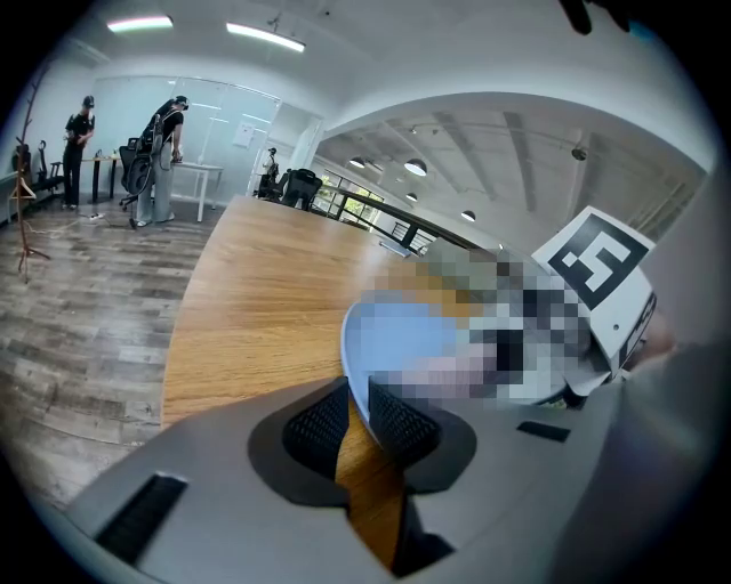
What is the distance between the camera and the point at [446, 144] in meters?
3.33 meters or so.

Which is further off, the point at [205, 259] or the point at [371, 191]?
Looks like the point at [371, 191].

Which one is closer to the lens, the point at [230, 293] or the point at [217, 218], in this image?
Looks like the point at [230, 293].

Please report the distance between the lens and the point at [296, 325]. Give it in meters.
It's roughly 0.17 meters from the lens.

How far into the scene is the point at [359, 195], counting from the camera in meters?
About 1.79 meters from the camera.

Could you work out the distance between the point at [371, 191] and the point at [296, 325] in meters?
My estimate is 7.00 meters.

